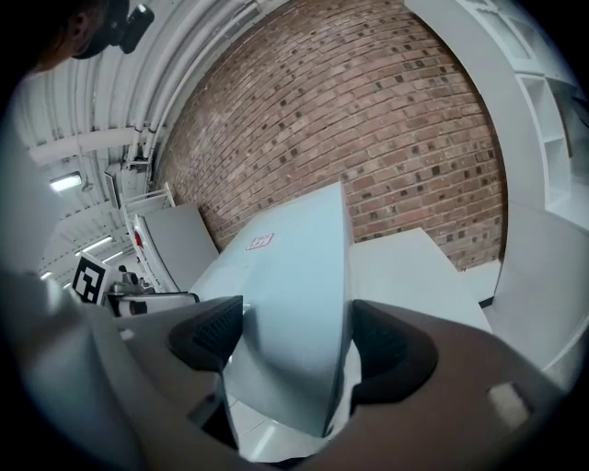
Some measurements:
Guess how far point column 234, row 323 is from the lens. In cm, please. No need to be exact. roughly 7 centimeters
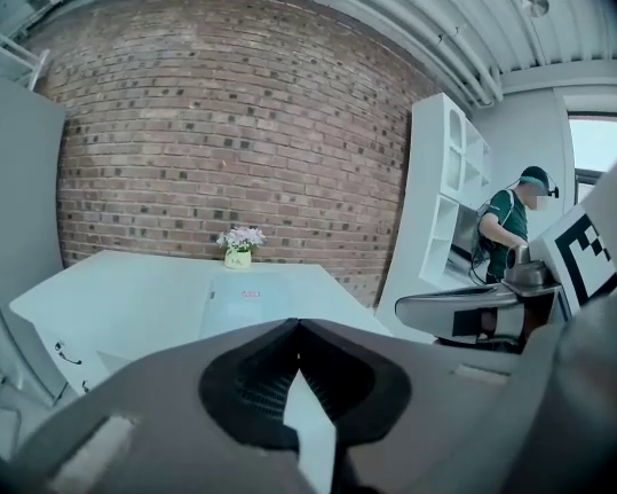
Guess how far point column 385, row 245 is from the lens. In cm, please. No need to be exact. roughly 118 centimeters
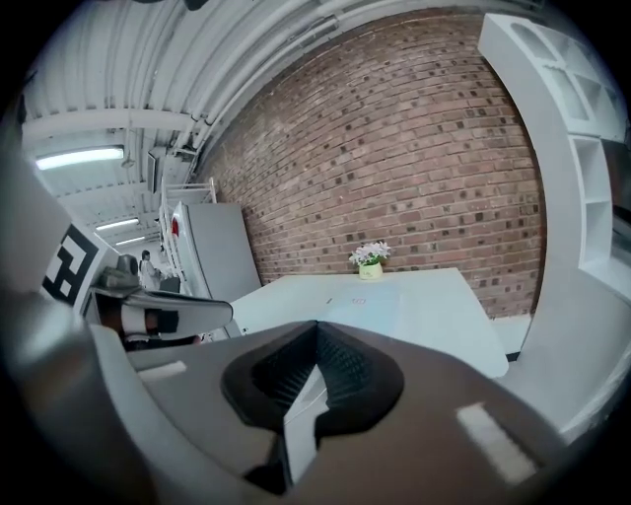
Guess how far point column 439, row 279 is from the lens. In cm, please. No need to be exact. roughly 54 centimeters
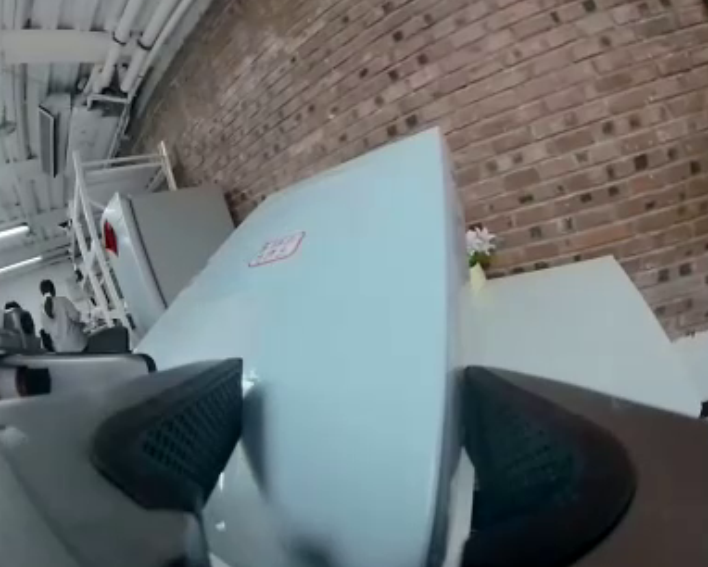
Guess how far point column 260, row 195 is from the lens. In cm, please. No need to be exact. roughly 129 centimeters
